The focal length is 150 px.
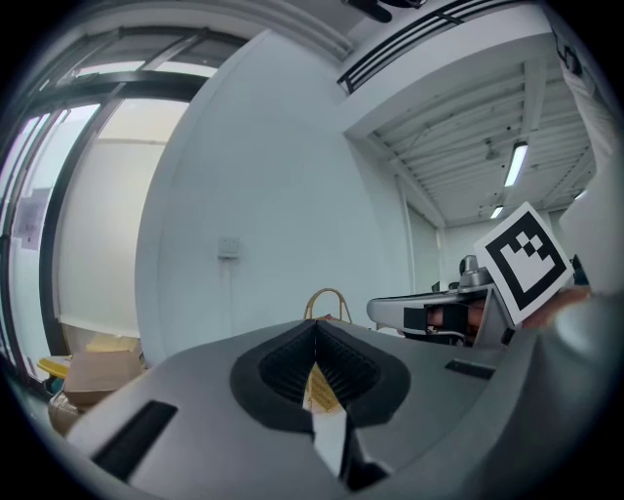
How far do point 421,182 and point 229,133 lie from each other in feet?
10.043

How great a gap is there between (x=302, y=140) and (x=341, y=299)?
3.360 feet

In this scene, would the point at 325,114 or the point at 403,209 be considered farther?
the point at 403,209

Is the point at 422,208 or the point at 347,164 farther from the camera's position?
the point at 422,208

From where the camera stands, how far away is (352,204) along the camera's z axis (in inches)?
43.52

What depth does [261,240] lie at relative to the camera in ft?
2.160

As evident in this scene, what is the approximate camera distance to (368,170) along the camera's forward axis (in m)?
1.363

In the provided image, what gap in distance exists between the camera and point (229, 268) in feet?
1.839

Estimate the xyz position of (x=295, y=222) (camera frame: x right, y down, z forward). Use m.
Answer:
(-0.102, -0.138, 0.781)

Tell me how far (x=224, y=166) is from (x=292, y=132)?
54.7 centimetres

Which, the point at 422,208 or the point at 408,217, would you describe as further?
the point at 422,208

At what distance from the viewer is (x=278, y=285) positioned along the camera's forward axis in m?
0.676

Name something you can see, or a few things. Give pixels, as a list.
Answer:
- basket handle [328, 290]

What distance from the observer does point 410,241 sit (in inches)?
68.87

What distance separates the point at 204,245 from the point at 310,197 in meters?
0.619

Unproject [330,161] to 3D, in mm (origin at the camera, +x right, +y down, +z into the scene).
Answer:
(114, -654, 1023)

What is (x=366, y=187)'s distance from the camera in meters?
1.277

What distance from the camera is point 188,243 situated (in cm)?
47.2
